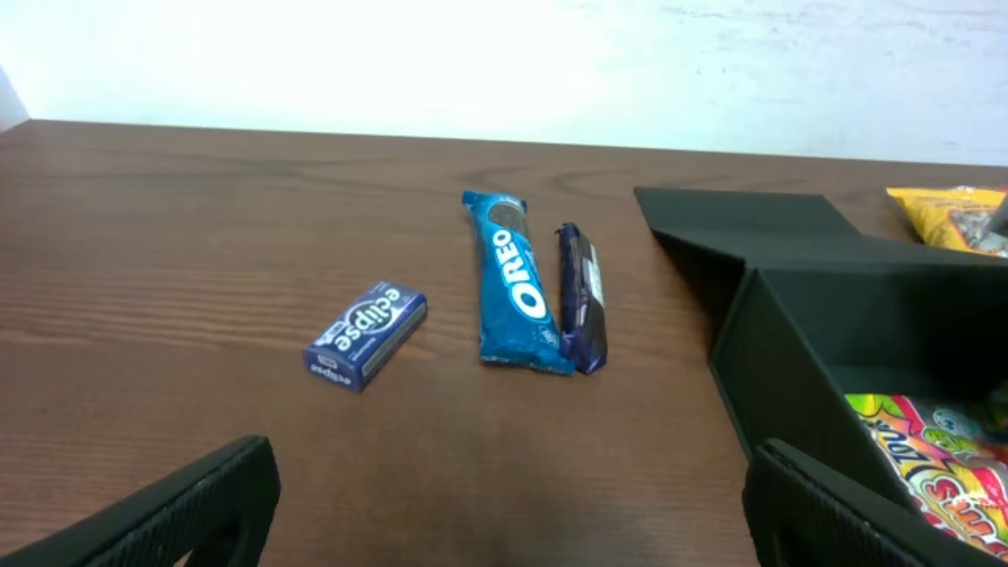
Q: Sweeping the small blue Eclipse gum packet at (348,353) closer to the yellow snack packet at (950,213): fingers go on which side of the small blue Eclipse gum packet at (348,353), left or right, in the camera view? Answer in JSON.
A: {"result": "left"}
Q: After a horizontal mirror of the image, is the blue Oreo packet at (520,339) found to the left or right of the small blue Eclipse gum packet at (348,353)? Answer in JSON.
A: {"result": "left"}
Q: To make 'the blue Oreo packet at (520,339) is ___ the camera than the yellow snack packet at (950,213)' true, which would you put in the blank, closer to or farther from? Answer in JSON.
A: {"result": "closer to"}
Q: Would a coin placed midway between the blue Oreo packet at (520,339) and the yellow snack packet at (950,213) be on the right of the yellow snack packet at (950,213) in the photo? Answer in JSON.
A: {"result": "no"}
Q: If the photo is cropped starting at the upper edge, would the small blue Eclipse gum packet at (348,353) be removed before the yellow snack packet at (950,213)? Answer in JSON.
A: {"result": "no"}
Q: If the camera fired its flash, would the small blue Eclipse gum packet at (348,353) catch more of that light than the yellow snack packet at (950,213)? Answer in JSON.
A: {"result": "yes"}
